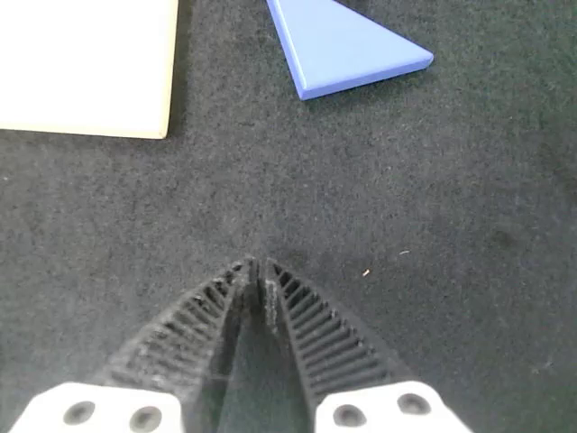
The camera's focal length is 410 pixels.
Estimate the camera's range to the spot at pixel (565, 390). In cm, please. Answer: Roughly 13 centimeters
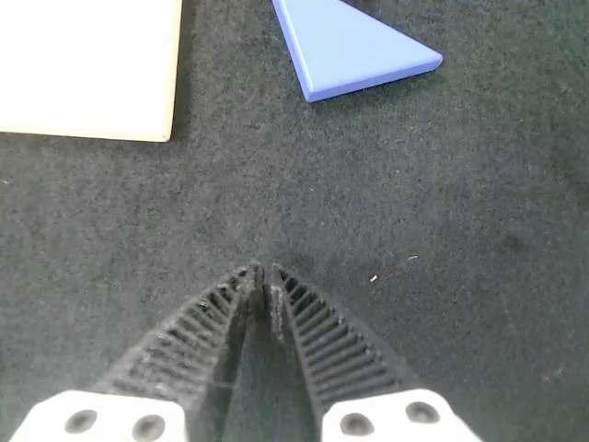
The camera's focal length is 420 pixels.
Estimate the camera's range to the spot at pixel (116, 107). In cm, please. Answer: Roughly 14 centimeters
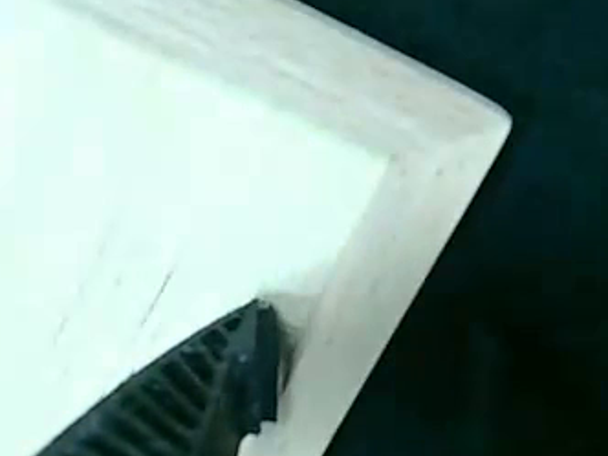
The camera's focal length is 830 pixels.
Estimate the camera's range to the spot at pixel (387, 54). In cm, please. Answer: Roughly 10 centimeters
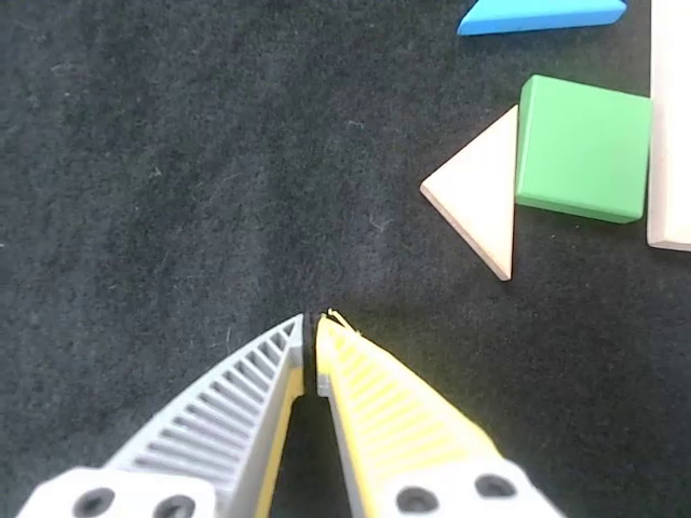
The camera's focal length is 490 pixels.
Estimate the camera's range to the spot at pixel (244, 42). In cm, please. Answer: Roughly 14 centimeters
